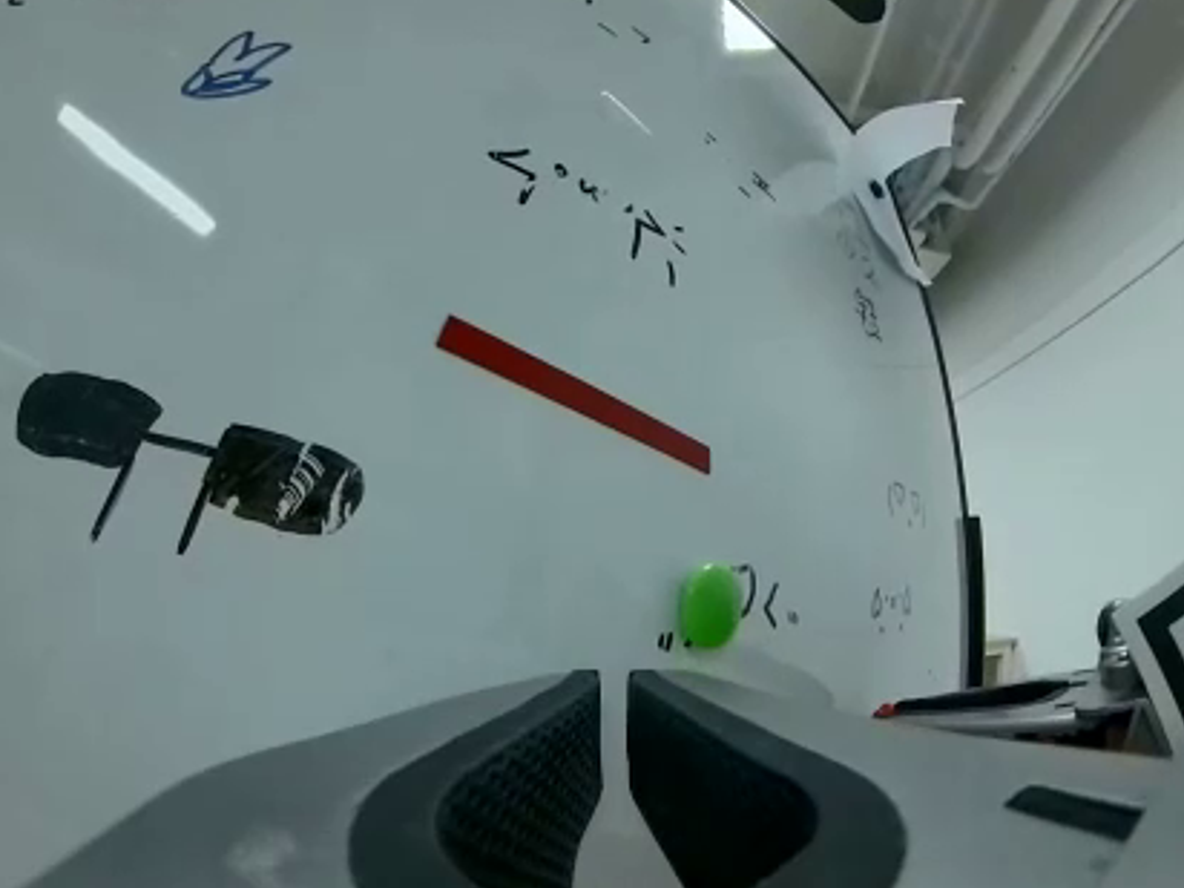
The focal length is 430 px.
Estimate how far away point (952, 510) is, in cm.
39.9
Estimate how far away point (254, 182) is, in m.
0.08
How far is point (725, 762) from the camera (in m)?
0.07
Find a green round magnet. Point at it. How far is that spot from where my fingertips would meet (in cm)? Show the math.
Where the fingertips would meet: pixel (632, 660), depth ≈ 11.0 cm
Green round magnet: pixel (714, 599), depth ≈ 13.8 cm
Forward = object depth - fingertip depth = 13.8 - 11.0 = 2.8 cm
Right of the fingertips ≈ 2.9 cm
Down from the fingertips ≈ -0.8 cm
Straight-line distance = √(forward² + right² + down²) = √(2.8² + 2.9² + (-0.8)²) = 4.1 cm
